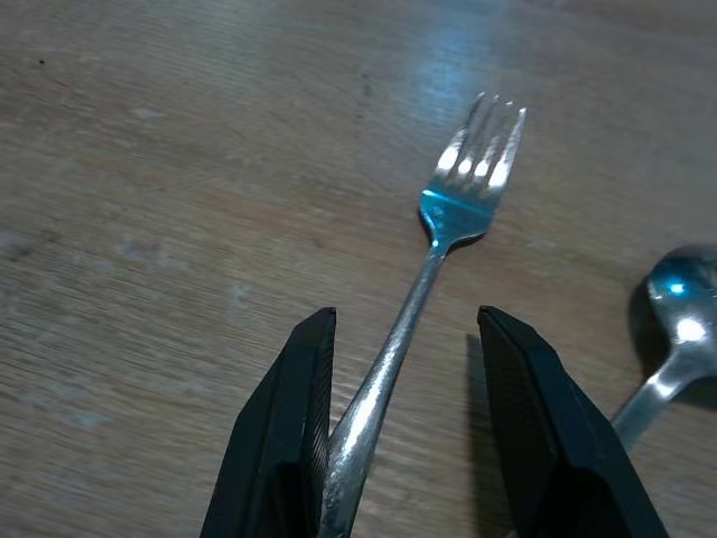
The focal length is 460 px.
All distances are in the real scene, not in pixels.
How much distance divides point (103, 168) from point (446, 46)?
144 millimetres

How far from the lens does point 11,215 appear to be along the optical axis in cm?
13.0

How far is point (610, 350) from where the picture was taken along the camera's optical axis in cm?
12.0

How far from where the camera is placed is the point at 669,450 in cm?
10.8

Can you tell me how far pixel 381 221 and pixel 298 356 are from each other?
6.7 cm

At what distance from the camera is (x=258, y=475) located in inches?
2.46

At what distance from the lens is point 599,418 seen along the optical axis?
2.83 inches

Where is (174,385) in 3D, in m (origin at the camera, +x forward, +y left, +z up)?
(0.106, 0.044, -0.029)

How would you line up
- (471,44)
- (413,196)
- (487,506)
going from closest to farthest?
(487,506) → (413,196) → (471,44)

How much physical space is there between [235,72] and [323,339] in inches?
5.14

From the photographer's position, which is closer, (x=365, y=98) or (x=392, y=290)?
(x=392, y=290)

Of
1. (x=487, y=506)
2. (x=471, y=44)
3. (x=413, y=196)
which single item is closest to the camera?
(x=487, y=506)

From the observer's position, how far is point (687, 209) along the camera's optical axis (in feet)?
0.500

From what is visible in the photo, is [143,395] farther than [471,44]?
No

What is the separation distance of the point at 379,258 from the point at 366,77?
0.086 m

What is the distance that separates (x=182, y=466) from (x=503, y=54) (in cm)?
19.4

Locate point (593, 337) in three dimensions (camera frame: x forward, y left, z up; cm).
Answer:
(12.2, -6.3, -2.0)

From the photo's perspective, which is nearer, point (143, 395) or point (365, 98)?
point (143, 395)

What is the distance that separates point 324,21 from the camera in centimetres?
19.8

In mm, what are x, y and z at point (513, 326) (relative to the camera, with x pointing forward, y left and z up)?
(93, -31, -13)

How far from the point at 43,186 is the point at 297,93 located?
0.089m

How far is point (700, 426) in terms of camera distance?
0.365 feet

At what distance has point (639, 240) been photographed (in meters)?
0.142
